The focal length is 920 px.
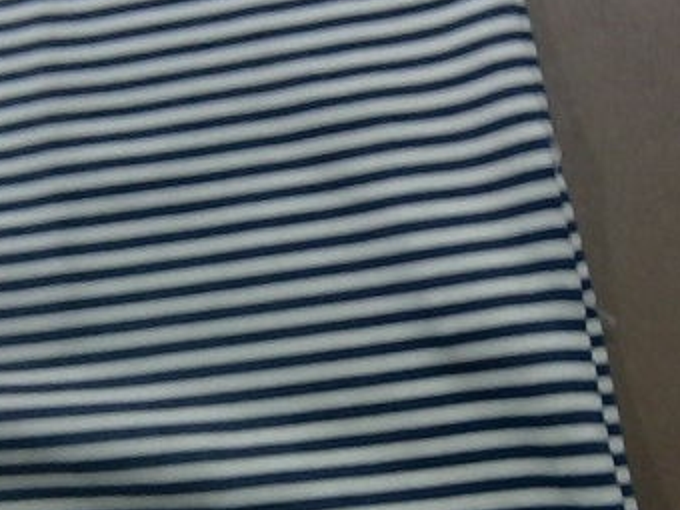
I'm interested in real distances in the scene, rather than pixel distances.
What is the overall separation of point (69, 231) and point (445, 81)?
9.8 centimetres

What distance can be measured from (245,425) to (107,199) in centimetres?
6.6

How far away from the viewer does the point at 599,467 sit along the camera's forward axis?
0.192 metres

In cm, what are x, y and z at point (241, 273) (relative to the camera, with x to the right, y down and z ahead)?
(-2.3, 0.4, 22.0)

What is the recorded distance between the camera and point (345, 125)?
0.220 meters

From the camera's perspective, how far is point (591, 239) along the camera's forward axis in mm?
199

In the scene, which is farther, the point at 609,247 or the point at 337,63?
the point at 337,63

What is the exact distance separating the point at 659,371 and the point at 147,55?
144mm

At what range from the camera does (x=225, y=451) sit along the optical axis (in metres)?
0.211

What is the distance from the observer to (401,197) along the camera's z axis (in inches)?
8.39

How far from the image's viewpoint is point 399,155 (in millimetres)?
215

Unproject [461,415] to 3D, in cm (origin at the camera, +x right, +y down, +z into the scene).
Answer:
(2.7, 3.6, 20.4)

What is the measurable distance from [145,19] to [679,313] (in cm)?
14.7

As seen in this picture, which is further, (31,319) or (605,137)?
(31,319)

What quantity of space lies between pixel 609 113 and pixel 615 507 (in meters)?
0.085

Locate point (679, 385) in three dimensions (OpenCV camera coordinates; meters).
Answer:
(0.071, 0.027, 0.190)

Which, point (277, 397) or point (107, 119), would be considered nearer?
point (277, 397)

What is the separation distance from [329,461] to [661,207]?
9.2 centimetres

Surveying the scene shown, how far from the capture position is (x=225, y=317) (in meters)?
0.219

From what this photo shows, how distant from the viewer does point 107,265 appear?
0.749 ft

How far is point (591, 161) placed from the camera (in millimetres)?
201
